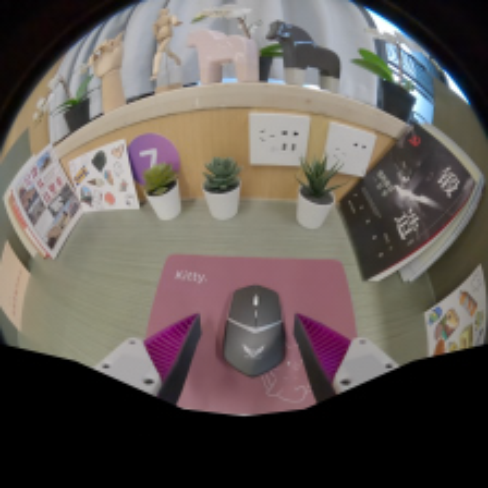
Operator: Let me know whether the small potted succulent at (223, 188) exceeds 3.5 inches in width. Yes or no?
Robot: No
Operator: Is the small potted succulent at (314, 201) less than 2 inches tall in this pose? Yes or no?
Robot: No
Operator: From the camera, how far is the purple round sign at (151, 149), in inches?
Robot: 10.8
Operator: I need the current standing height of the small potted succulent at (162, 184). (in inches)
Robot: 3.6
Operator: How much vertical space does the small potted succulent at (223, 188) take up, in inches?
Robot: 3.8
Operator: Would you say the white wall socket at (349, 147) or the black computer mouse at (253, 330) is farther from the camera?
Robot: white wall socket
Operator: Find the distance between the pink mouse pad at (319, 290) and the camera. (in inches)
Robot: 9.1
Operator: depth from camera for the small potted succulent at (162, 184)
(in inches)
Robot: 11.0
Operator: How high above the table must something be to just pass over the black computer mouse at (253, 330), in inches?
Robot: 1.5
